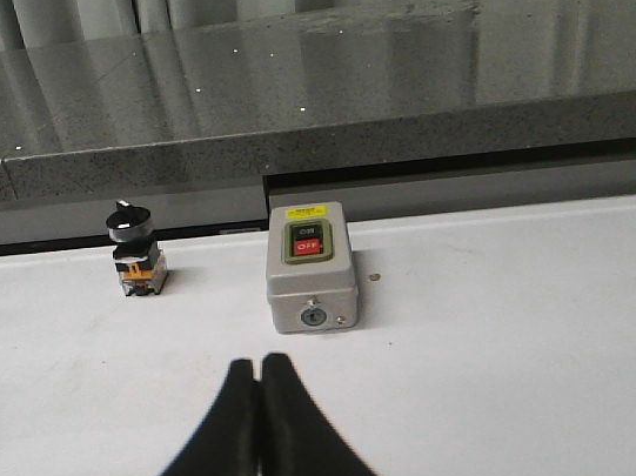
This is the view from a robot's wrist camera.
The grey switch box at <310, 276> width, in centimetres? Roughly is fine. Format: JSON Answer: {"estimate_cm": 6}
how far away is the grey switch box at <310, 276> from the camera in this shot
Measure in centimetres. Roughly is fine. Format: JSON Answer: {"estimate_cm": 37}
